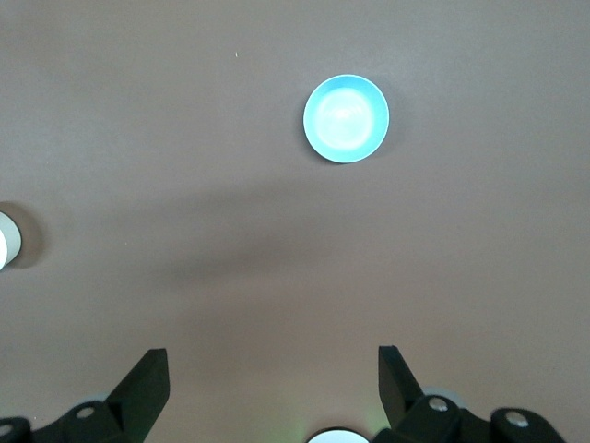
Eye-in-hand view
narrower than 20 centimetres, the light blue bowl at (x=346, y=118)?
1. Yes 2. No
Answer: 1.
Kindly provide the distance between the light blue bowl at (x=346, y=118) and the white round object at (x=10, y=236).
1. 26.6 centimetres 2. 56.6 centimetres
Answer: 2.
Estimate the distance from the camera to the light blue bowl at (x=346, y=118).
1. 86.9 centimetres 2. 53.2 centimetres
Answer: 2.
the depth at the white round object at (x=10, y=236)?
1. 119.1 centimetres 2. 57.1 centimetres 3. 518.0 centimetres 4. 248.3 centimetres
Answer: 2.
